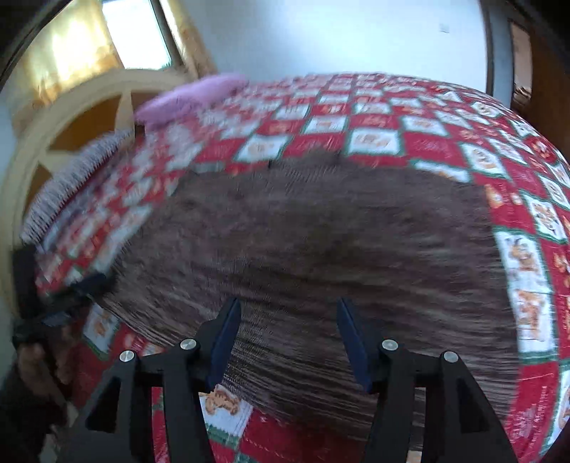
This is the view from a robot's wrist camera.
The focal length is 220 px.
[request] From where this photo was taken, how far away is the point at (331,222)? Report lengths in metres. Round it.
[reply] about 0.19 m
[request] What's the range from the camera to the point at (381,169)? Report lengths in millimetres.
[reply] about 220 mm
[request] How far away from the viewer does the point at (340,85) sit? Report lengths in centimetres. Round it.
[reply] about 60 cm
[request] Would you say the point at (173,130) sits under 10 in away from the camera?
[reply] no
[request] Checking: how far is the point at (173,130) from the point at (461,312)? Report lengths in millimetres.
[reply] about 942 mm
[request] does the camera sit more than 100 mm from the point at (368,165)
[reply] yes
